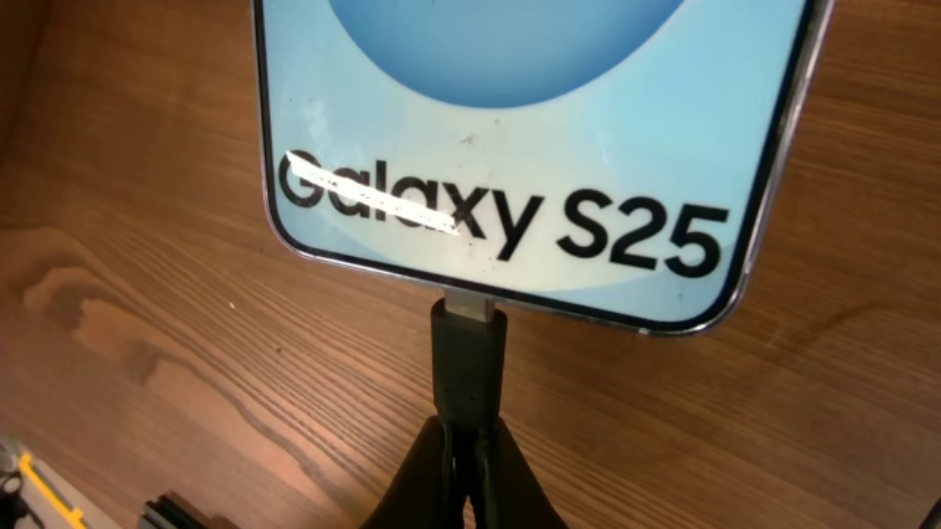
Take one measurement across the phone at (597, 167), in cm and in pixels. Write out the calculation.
Actual span ~ 7.2 cm
Opposite edges: (265, 167), (781, 167)
Apparent span = 781 - 265 = 516 px
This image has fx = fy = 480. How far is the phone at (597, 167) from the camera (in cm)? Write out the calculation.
Distance from the camera = focal length * actual span / apparent span = 480 * 7.2 / 516 = 6.7 cm
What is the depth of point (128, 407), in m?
0.48
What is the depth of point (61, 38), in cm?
56.4
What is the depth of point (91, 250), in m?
0.52
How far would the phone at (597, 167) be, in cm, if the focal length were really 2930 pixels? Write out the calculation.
Distance from the camera = focal length * actual span / apparent span = 2930 * 7.2 / 516 = 40.9 cm
